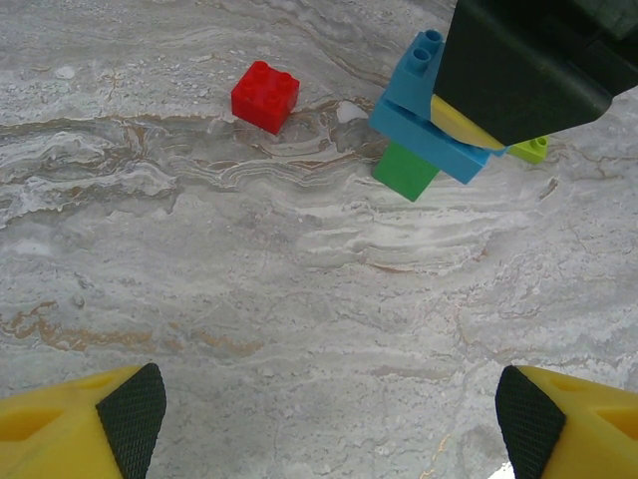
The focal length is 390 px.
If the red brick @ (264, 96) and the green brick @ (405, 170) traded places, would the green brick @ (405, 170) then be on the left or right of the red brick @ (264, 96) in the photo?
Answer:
left
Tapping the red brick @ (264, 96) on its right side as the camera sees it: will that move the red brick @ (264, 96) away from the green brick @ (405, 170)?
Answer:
yes
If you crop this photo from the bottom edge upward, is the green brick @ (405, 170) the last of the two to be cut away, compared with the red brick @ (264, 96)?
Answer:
no
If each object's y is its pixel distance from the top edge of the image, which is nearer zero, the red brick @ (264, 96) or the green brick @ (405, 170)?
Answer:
the red brick
